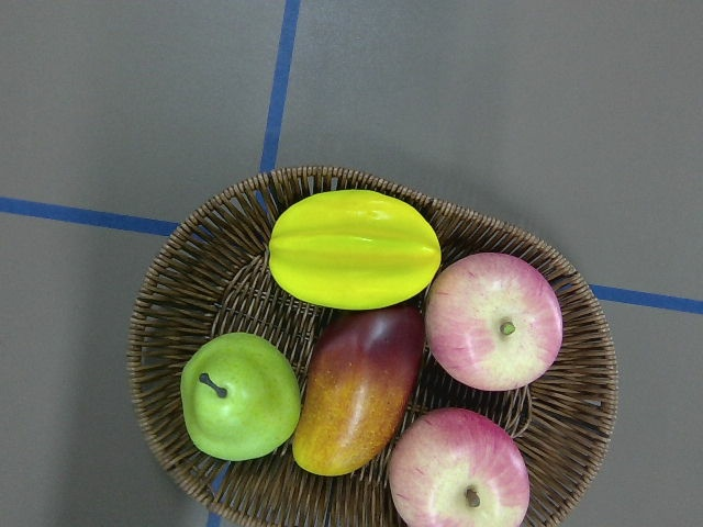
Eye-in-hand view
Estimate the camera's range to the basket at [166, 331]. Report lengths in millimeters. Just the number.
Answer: 323
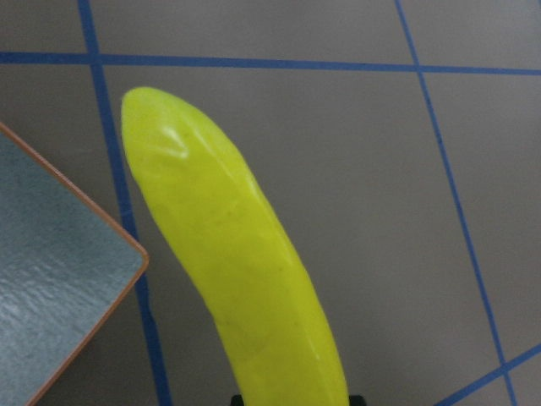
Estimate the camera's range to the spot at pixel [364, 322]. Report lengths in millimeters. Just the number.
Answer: 391
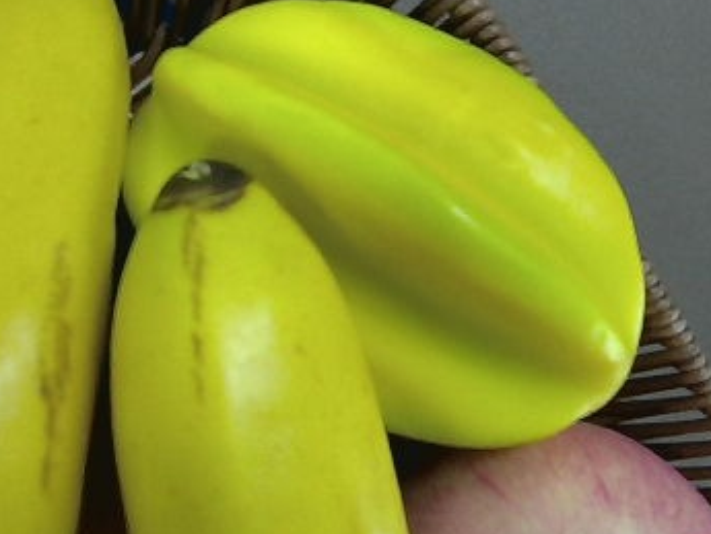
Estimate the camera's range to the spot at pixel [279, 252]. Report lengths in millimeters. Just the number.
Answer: 144
